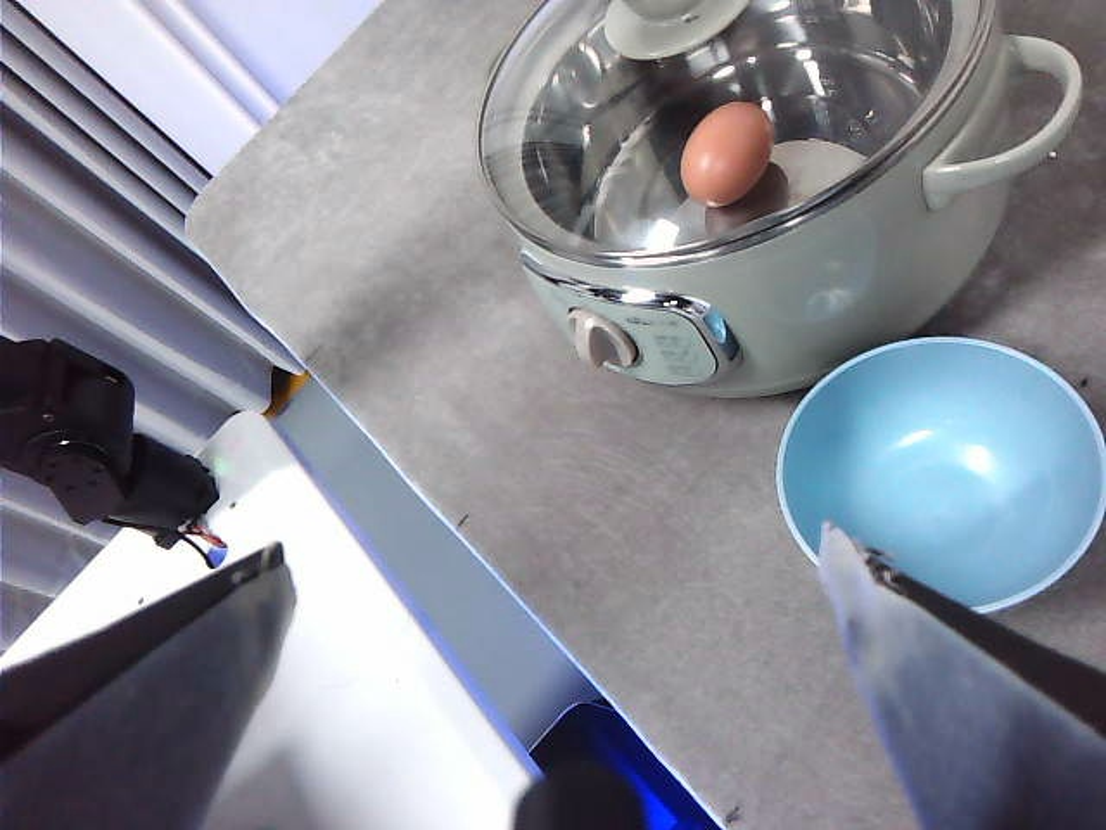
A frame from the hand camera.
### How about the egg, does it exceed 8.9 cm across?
no

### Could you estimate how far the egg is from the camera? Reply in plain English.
Maybe 39.6 cm.

